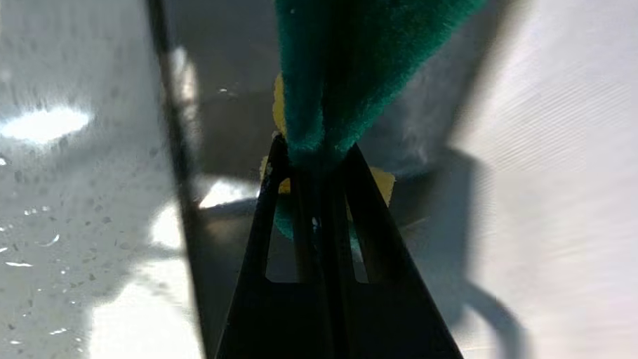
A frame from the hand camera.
> Looking at this photo, what's the depth of the spot at x=246, y=20?
22.5 centimeters
> Give me the range from the camera to the spot at x=216, y=79.
22.5 centimeters
> Tell me how far it is between the spot at x=221, y=285 and the spot at x=237, y=180.
6.2 centimeters
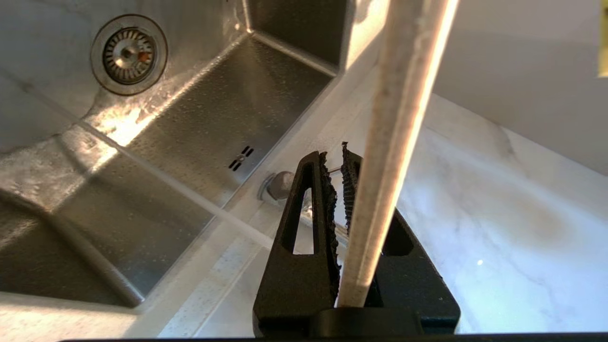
> Looking at this photo, what's the depth of the spot at x=251, y=37?
60.1 centimeters
> Give me the range from the camera to the spot at x=77, y=29.
35.5 centimeters
> Tell me how far it is between the spot at x=282, y=20 and the spot at x=462, y=157.
44.0 centimeters
